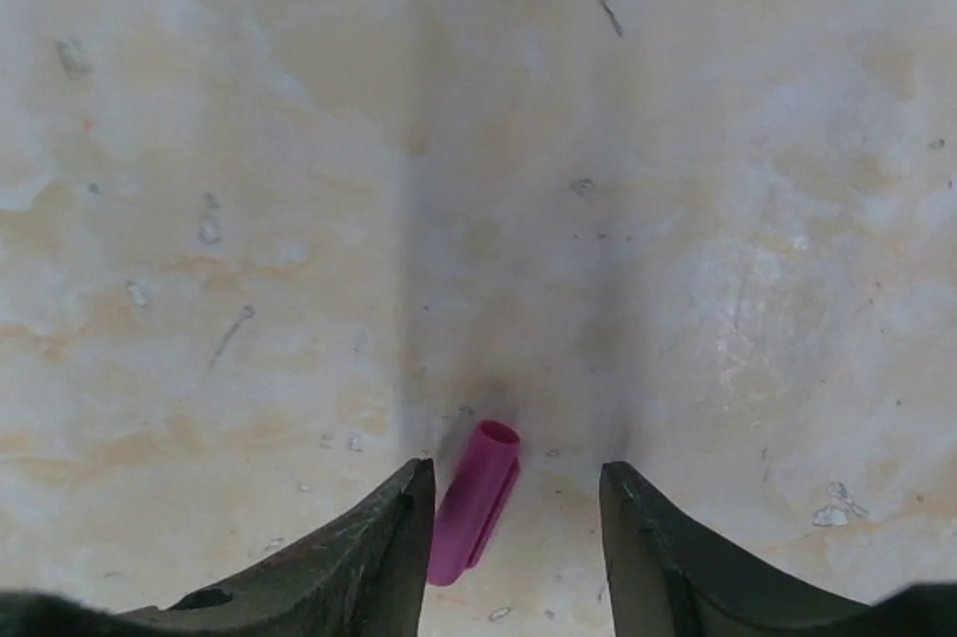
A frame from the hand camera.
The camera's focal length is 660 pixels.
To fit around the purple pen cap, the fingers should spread 14 millimetres.
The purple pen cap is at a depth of 146 millimetres.
